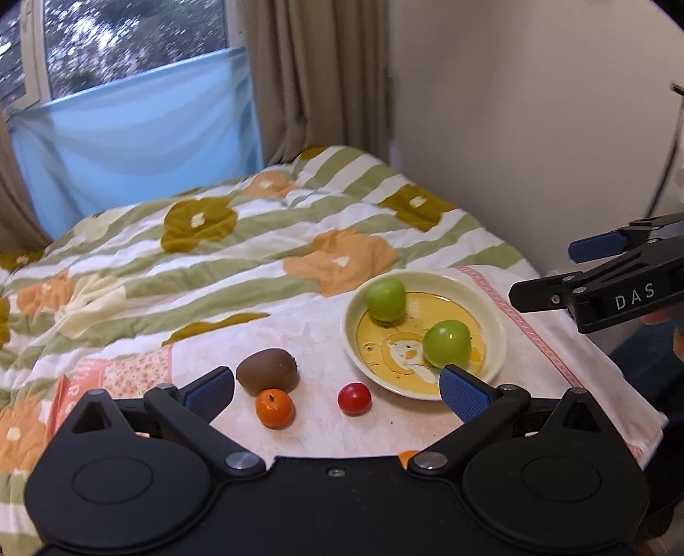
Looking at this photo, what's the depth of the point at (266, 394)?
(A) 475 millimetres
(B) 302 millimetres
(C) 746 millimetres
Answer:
(B)
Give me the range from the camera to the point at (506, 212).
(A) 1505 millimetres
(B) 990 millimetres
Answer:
(B)
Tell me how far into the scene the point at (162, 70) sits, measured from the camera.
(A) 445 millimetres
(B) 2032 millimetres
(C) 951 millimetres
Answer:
(C)
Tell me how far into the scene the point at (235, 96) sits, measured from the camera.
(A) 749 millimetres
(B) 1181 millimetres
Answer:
(B)
